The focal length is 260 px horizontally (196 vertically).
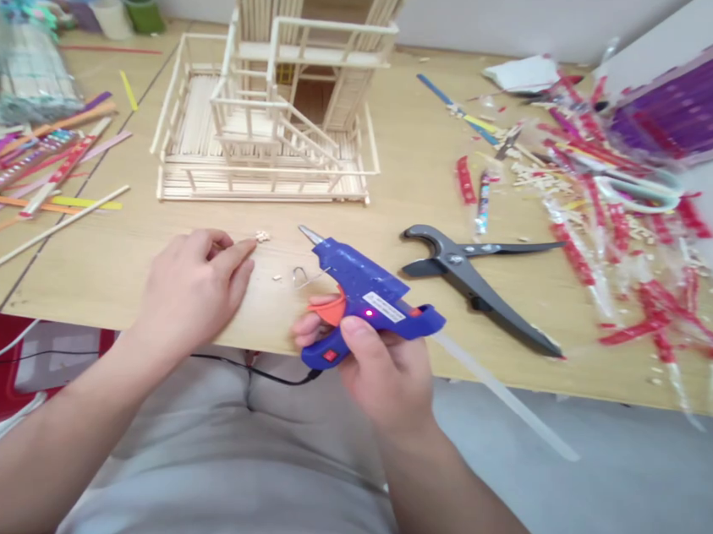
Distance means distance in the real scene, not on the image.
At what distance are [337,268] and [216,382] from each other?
299mm

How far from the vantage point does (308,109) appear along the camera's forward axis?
0.34 m

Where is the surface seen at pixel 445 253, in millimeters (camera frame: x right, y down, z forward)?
(83, -18, 308)

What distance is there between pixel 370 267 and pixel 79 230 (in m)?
0.28

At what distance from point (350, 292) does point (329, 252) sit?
38 millimetres

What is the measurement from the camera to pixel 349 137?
345 millimetres

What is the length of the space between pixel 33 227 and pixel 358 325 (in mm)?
328

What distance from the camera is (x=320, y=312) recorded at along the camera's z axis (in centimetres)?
20.6

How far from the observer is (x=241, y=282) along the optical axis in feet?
0.73

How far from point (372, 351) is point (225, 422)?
0.28 m

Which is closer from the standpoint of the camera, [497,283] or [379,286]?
[379,286]

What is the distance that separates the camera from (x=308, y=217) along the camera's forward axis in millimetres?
289

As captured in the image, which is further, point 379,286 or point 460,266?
point 460,266

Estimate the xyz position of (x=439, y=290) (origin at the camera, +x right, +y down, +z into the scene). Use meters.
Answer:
(0.077, 0.031, 0.311)

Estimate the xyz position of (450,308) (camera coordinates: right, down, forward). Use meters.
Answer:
(0.085, 0.054, 0.308)

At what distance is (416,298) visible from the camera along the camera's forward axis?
11.76 inches

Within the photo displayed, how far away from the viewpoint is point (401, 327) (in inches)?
7.33

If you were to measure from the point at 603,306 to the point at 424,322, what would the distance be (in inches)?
10.43

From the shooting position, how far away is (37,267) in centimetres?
17.0

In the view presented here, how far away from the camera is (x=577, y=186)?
43.1 centimetres
